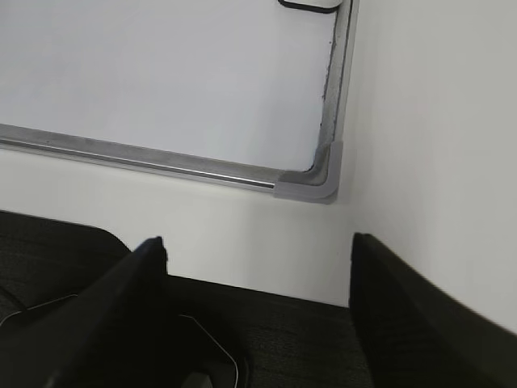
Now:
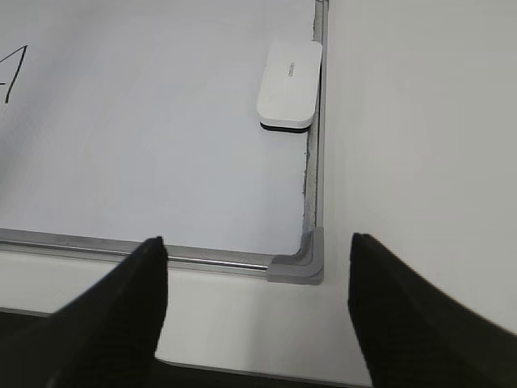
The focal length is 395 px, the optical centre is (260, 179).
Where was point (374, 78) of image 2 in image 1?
out of view
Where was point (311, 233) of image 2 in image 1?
[327, 147]
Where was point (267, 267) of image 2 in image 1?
[274, 185]
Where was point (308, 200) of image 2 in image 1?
[328, 105]
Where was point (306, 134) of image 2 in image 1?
[334, 16]
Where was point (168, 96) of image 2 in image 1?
out of view
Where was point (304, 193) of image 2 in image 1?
[323, 97]
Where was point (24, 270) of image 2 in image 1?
[7, 168]
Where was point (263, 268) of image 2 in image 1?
[270, 186]
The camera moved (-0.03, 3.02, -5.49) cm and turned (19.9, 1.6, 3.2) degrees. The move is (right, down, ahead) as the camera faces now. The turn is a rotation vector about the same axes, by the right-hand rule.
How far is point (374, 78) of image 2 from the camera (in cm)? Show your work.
In image 1: out of view, so can't triangulate
Depth by eye: about 48.3 cm
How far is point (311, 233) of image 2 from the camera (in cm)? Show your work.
In image 1: (327, 147)
Lens distortion: small
Without the rotation = (327, 147) rotated by (-19.9, -1.6, -3.2) degrees = (320, 283)
Parallax in y = 283 - 233 = 50 px
Pixels from centre = 283 - 179 = 104 px
Depth = (focal length * move down - pixels from centre * move ahead) / parallax = (395 * 3.02 - 104 * (-5.49)) / 50 = (1192.9 - (-570.96)) / 50 = 1763.86 / 50 = 35.3 cm
